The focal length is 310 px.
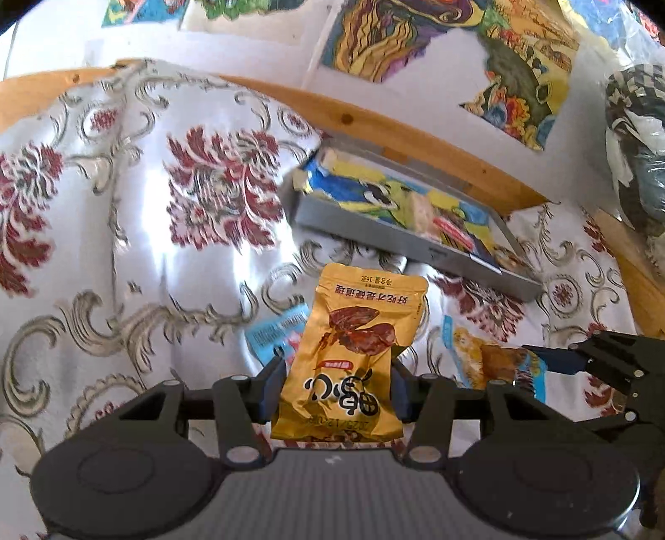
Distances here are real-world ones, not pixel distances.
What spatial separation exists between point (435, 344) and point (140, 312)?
0.273 meters

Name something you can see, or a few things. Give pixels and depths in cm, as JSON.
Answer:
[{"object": "golden-yellow snack packet", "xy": [351, 357], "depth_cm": 14.4}, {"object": "grey metal tray", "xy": [373, 232], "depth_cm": 35.0}, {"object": "floral tablecloth", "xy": [122, 232], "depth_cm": 19.7}]

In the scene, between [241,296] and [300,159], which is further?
[300,159]

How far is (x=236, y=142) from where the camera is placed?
1.127 feet

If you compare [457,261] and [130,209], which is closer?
[130,209]

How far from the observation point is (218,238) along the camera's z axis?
0.928 ft

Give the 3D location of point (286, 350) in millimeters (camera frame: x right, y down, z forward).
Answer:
(-38, 65, 248)

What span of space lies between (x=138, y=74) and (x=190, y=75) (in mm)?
76

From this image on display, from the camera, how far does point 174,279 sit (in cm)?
22.9

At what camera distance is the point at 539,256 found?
45.1cm

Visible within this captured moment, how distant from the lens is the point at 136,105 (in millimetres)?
261

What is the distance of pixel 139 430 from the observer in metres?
0.059

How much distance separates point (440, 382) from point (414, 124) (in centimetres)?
60.3

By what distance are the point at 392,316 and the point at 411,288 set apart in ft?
0.066

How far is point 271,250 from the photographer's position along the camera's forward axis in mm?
325

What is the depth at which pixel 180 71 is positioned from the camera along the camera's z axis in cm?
33.7

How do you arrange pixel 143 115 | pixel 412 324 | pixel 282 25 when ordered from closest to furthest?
pixel 412 324, pixel 143 115, pixel 282 25

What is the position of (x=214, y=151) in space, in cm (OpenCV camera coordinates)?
(-13.6, -13.8, 32.3)
